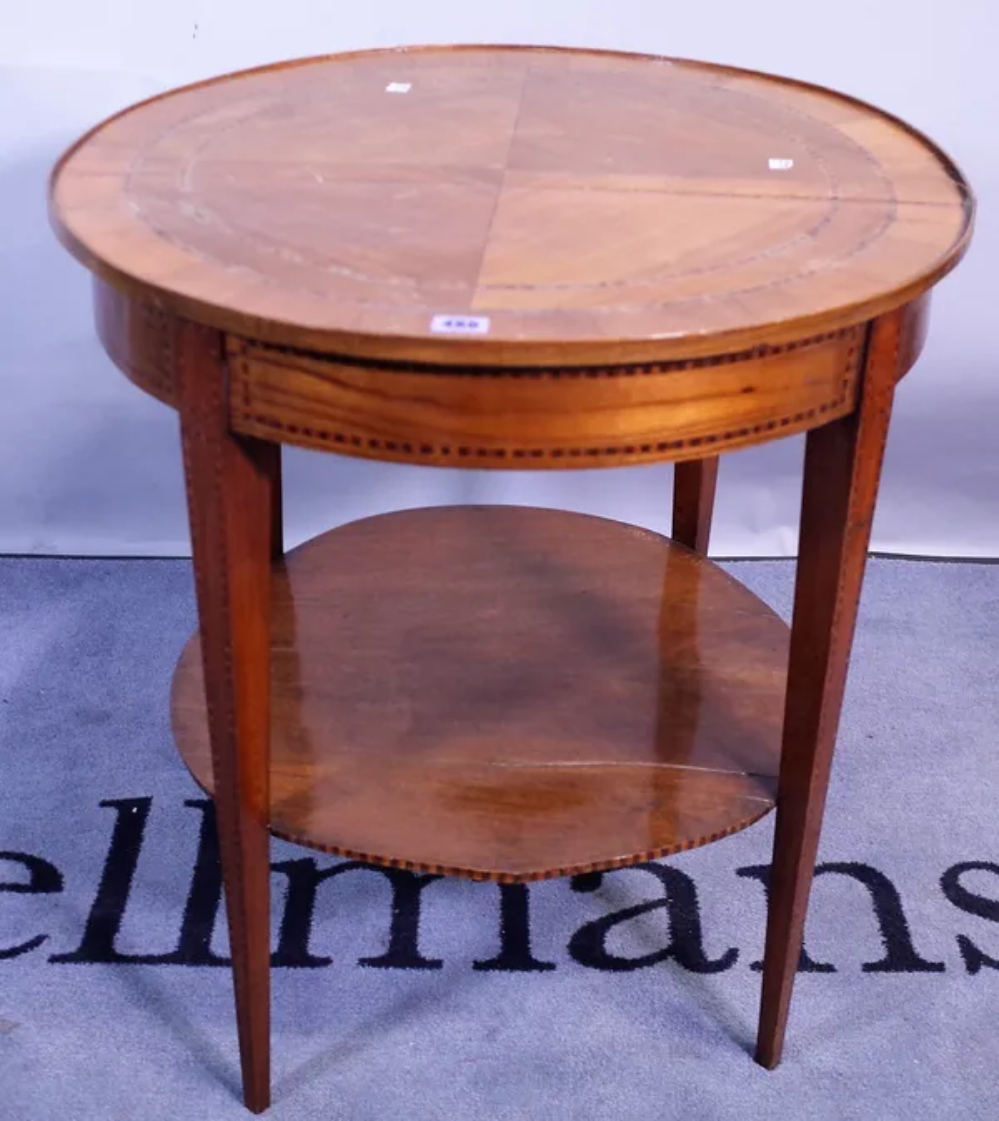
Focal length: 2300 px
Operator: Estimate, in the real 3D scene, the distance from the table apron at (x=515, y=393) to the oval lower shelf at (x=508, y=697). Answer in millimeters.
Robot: They're about 513 millimeters apart.
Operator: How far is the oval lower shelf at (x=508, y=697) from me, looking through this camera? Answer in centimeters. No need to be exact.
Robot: 189 centimeters from the camera.
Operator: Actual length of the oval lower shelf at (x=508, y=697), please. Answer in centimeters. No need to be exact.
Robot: Around 50 centimeters, longest side.
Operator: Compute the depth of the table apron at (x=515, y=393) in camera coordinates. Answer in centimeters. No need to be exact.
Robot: 143 centimeters, roughly.
